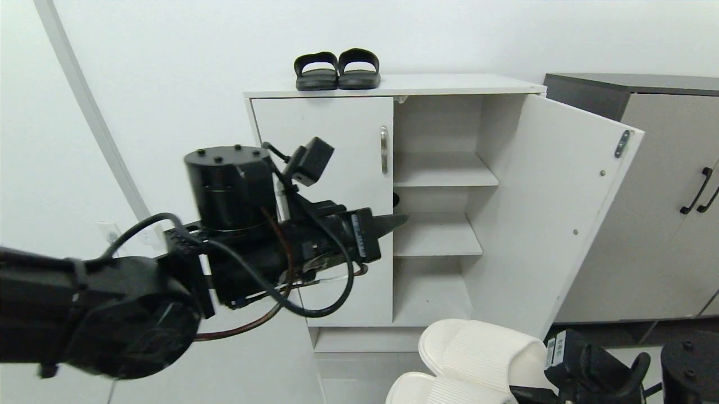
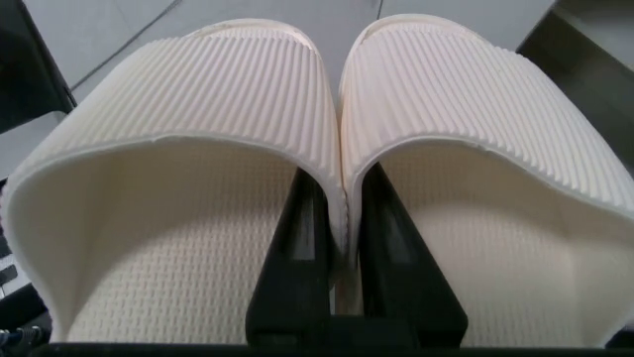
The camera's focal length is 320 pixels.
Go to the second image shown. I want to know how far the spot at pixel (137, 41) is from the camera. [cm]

about 81.1 centimeters

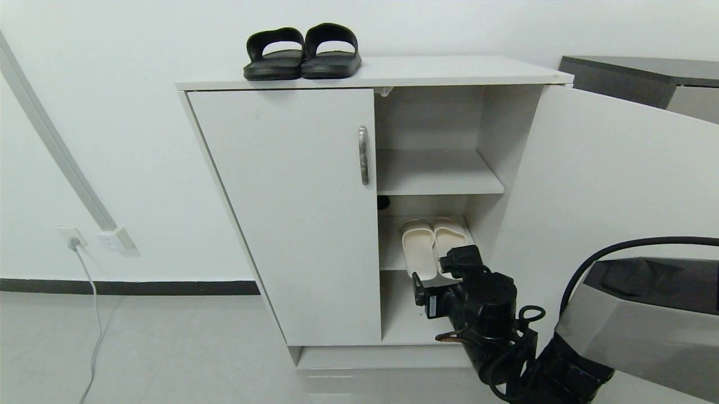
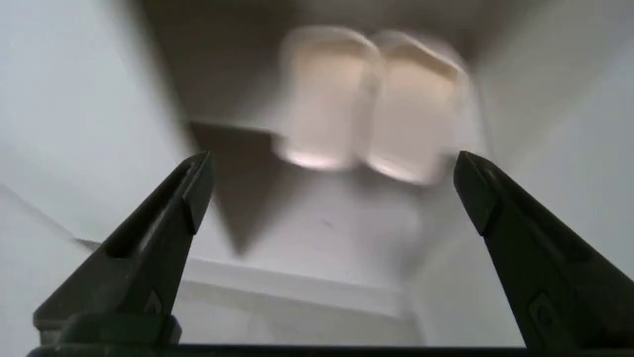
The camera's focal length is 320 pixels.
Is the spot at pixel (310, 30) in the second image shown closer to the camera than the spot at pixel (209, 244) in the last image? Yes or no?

no

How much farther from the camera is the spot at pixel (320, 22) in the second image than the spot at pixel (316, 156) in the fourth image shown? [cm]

27.8 centimeters

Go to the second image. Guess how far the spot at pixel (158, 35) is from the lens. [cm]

about 81.6 centimeters

